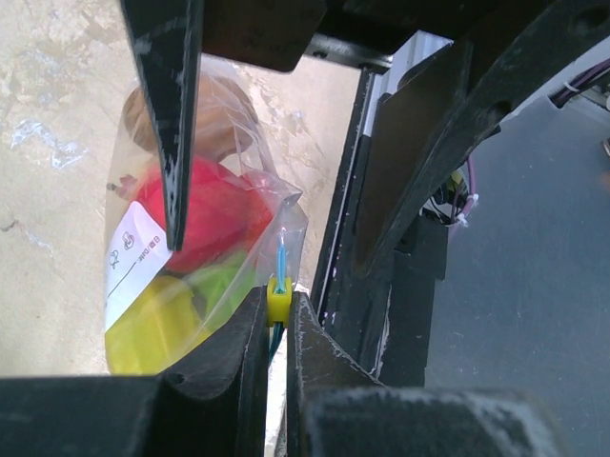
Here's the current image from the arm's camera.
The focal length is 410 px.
Prompt: What's the depth of point (419, 379) in this frame?
Response: About 0.387 meters from the camera.

Prompt: Can you tell me whether point (587, 25) or point (13, 307) is closer to the camera?
Response: Point (587, 25).

Prompt: Give the depth of point (437, 327) relative to the camera.
Response: It's 0.416 meters away.

Prompt: How long would a straight line from point (587, 25) to point (413, 339) be?
Response: Around 0.340 meters, point to point.

Prompt: distance from camera to point (413, 339)?
Response: 0.400 meters or so.

